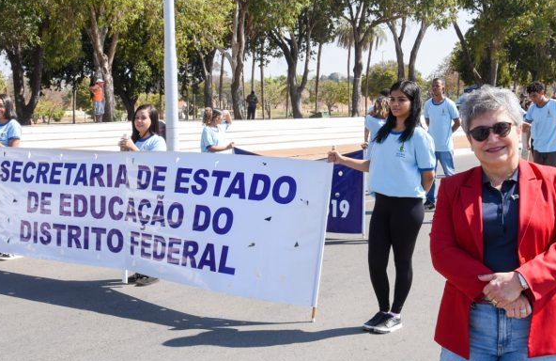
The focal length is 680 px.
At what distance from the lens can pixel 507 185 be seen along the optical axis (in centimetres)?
243

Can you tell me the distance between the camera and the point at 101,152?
21.2ft

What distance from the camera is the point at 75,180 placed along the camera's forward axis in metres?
6.60

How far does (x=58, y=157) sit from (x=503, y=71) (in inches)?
2135

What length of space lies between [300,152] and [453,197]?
70.6 feet

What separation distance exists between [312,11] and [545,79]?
21153 millimetres

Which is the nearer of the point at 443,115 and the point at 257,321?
the point at 257,321

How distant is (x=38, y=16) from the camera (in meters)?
30.3

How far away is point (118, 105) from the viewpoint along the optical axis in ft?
221

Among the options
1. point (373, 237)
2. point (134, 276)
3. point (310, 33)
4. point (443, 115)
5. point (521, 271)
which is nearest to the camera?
point (521, 271)

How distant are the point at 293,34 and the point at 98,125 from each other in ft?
70.3

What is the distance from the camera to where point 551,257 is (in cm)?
230

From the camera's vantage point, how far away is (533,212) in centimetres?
234

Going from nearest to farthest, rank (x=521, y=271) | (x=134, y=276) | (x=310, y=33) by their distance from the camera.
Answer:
(x=521, y=271), (x=134, y=276), (x=310, y=33)

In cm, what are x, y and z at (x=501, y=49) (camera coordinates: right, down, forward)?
(1556, -914, 4687)

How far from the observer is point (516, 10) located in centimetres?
4281

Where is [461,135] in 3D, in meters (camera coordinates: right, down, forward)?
(8.64, -2.10, 31.79)

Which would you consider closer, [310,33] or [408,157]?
[408,157]

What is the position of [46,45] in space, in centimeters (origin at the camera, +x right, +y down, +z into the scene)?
(-1132, -660, 3386)

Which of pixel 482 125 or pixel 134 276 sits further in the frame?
pixel 134 276

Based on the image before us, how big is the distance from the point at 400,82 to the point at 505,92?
93.0 inches

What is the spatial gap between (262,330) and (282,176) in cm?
119

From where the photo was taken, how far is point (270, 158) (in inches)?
212
